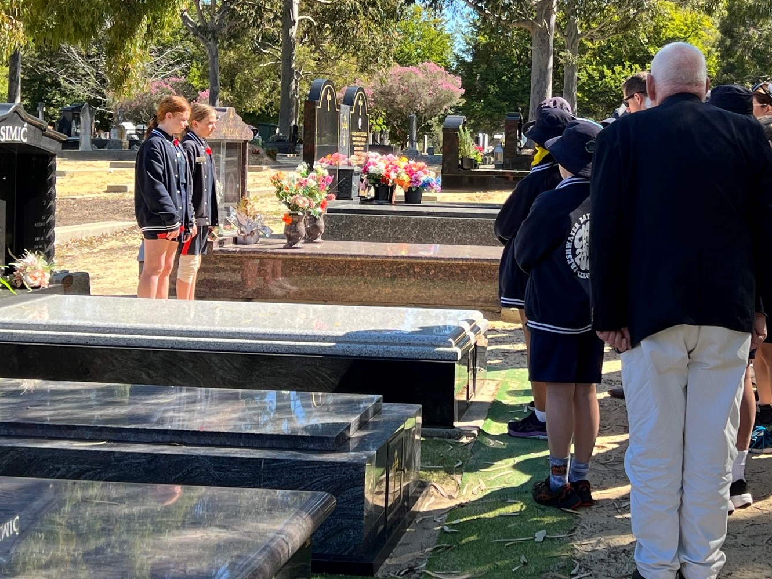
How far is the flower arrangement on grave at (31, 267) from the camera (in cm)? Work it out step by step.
Edges: (13, 272), (51, 271)
True size ~ 26.4 cm
Size in pixels = sqrt((51 - 13)**2 + (272 - 271)**2) = 38 px
Focal length ~ 1070 px
Depth = focal length * true size / size in pixels = 1070 * 26.4 / 38 = 743.4 cm
